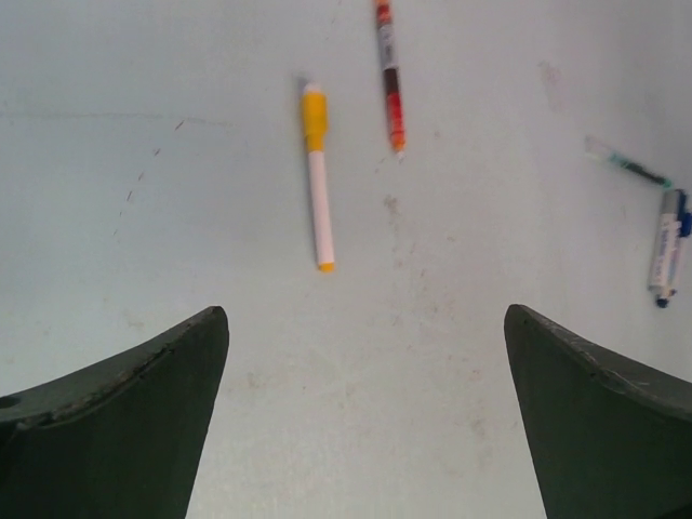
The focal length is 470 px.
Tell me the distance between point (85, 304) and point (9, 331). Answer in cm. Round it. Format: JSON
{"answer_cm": 3}
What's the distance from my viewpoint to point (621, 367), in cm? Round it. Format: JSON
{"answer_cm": 9}
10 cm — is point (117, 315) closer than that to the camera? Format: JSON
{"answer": false}
